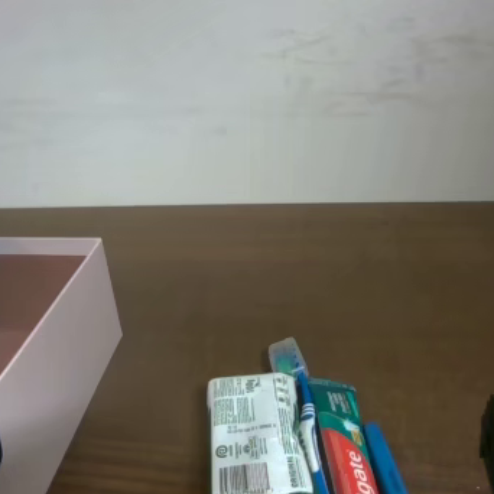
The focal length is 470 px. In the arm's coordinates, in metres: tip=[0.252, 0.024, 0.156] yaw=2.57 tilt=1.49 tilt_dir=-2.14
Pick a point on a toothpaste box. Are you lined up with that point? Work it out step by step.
Toothpaste box: at (357, 493)
Spot straight below the gripper: below the picture
Error right in the picture ≈ 0.062 m
Error up in the picture ≈ 0.086 m
Picture right, in the arm's axes = (cos(yaw), sin(yaw)) = (cos(2.57), sin(2.57)) = (-0.841, 0.541)
Picture up, in the arm's axes = (-sin(yaw), cos(yaw)) = (-0.541, -0.841)
Move = error right × picture right + error up × picture up = 0.062 × (-0.841, 0.541) + 0.086 × (-0.541, -0.841) = (-0.099, -0.039) m
New position = tip + move = (0.252, 0.024) + (-0.099, -0.039) = (0.153, -0.015) m
Length of the move = √((-0.099)² + (-0.039)²) = 0.106 m
Lined up (within 0.02 m)? 0.106 ≥ 0.02, so no
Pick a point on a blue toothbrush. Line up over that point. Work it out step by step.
Blue toothbrush: at (286, 358)
Spot straight below the gripper: below the picture
Error right in the picture ≈ 0.038 m
Error up in the picture ≈ 0.198 m
Picture right, in the arm's axes = (cos(yaw), sin(yaw)) = (cos(2.57), sin(2.57)) = (-0.841, 0.541)
Picture up, in the arm's axes = (-sin(yaw), cos(yaw)) = (-0.541, -0.841)
Move = error right × picture right + error up × picture up = 0.038 × (-0.841, 0.541) + 0.198 × (-0.541, -0.841) = (-0.139, -0.146) m
New position = tip + move = (0.252, 0.024) + (-0.139, -0.146) = (0.113, -0.122) m
Length of the move = √((-0.139)² + (-0.146)²) = 0.202 m
Lined up to begin with (within 0.02 m)? 0.202 ≥ 0.02, so no
